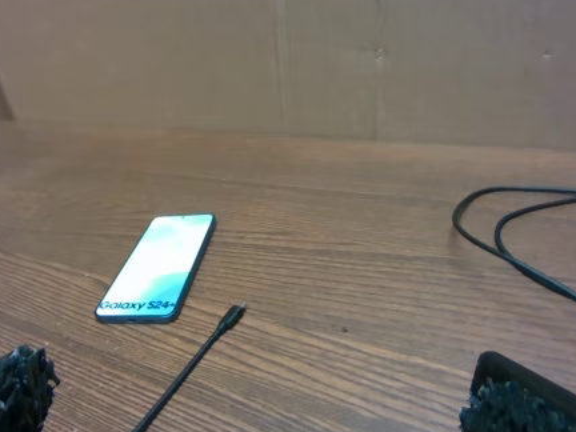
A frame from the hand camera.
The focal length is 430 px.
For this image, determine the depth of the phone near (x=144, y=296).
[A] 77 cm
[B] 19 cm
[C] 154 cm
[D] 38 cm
[D] 38 cm
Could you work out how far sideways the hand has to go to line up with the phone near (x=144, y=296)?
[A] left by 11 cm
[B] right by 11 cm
[A] left by 11 cm
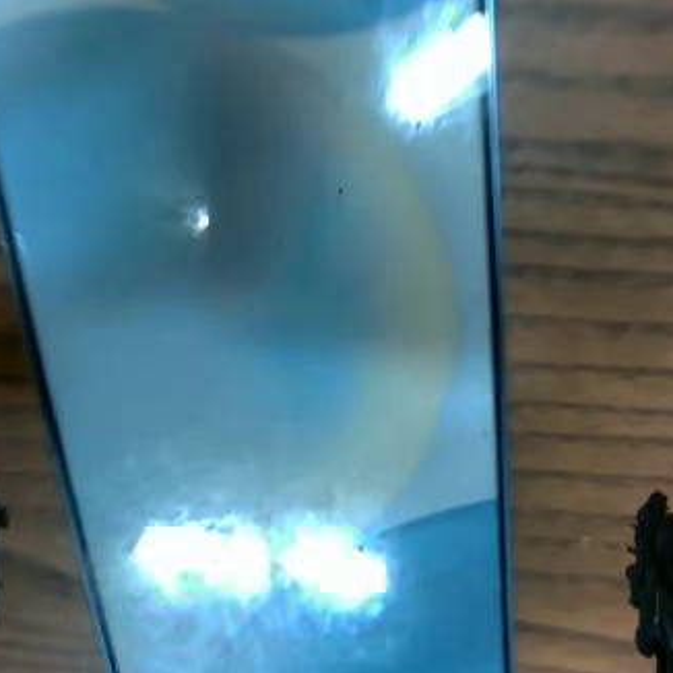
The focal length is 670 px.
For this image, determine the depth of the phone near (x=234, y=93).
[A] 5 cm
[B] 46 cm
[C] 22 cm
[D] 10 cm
[D] 10 cm
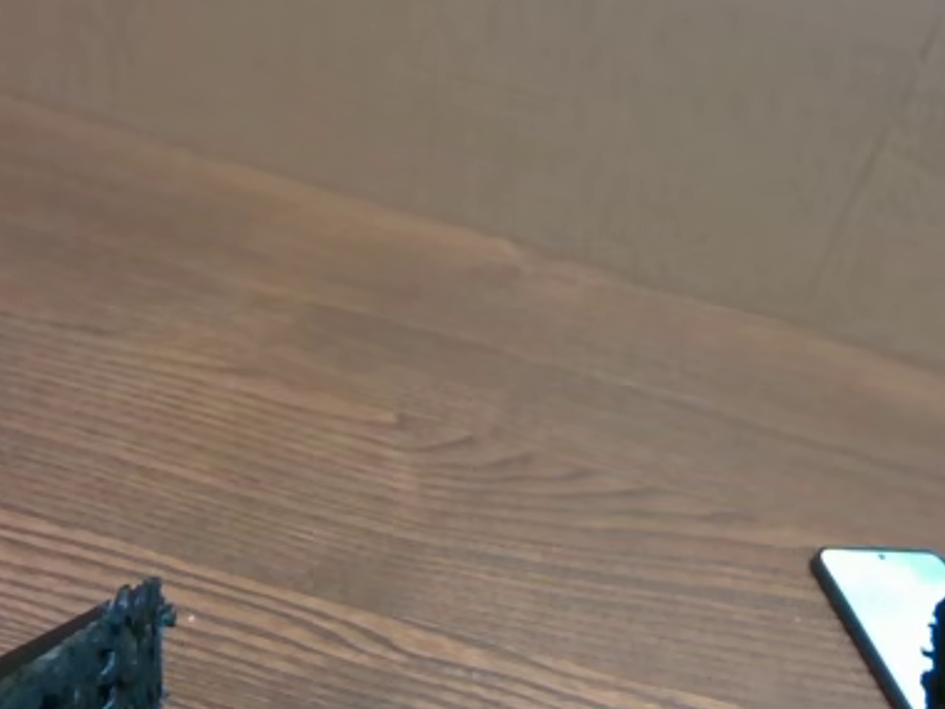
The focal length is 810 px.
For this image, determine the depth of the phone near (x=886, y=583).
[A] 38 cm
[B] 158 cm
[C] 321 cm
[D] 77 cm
[A] 38 cm
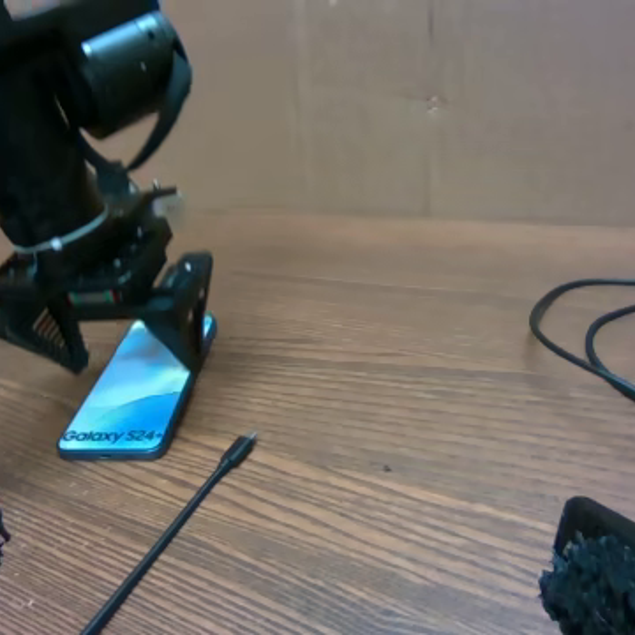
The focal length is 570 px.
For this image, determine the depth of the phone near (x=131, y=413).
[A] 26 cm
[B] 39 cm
[B] 39 cm
